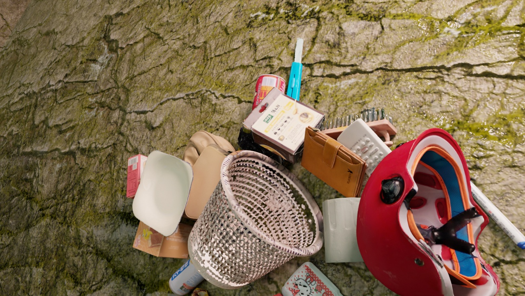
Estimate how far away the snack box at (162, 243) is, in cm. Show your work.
Edge pixels: (135, 236), (187, 240)
True size ≈ 12.3 cm
Size in pixels = √((187 - 135)² + (240 - 236)²) = 52 px
Focal length ≈ 380 px
Distance = focal length × true size / size in pixels = 380 × 12.3 / 52 = 89.9 cm
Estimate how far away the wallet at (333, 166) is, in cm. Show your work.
Edge pixels: (303, 143), (362, 183)
True size ≈ 13.0 cm
Size in pixels = √((362 - 303)² + (183 - 143)²) = 71 px
Distance = focal length × true size / size in pixels = 380 × 13.0 / 71 = 69.6 cm
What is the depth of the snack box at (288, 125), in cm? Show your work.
Edge pixels: (244, 120), (300, 152)
True size ≈ 13.1 cm
Size in pixels = √((300 - 244)² + (152 - 120)²) = 64 px
Distance = focal length × true size / size in pixels = 380 × 13.1 / 64 = 77.8 cm
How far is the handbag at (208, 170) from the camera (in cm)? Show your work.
Edge pixels: (225, 139), (183, 215)
True size ≈ 19.9 cm
Size in pixels = √((225 - 183)² + (215 - 139)²) = 87 px
Distance = focal length × true size / size in pixels = 380 × 19.9 / 87 = 86.9 cm
